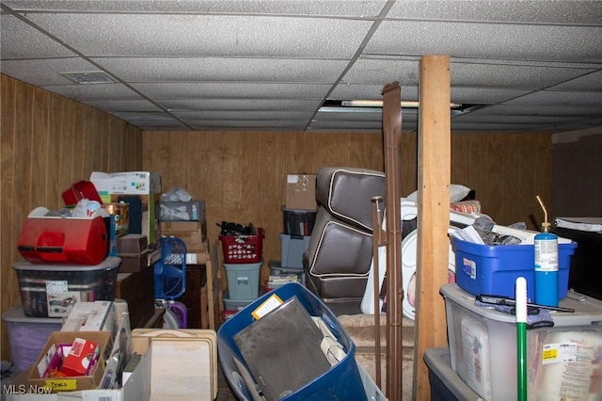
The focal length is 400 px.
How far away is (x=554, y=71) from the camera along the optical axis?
2357 mm

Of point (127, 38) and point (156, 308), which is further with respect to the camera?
point (156, 308)

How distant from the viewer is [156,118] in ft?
13.0

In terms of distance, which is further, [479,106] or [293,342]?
[479,106]

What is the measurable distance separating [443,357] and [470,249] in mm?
576

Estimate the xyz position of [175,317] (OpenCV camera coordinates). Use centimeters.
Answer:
(-118, 110, 380)

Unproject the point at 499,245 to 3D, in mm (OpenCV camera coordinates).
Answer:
(811, 182, 1647)

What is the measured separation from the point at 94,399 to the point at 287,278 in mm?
2467

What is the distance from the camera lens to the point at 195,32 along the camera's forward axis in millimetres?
1798

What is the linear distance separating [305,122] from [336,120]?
1.12ft

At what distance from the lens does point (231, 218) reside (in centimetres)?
496

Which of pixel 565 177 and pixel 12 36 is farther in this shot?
pixel 565 177

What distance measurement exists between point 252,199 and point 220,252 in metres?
0.77

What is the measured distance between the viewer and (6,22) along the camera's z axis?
166 centimetres

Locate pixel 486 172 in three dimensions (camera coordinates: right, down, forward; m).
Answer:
(2.38, -0.35, 5.17)

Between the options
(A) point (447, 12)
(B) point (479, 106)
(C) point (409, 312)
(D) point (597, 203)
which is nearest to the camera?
(A) point (447, 12)

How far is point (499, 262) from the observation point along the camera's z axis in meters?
1.61

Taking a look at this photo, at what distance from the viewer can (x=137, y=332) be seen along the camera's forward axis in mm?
2467

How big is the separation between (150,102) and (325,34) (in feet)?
6.30

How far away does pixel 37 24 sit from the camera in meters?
1.69

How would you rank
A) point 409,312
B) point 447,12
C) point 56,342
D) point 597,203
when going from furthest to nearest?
point 597,203 → point 409,312 → point 56,342 → point 447,12

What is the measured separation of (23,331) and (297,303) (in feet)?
5.23

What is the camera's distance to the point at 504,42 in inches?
75.8
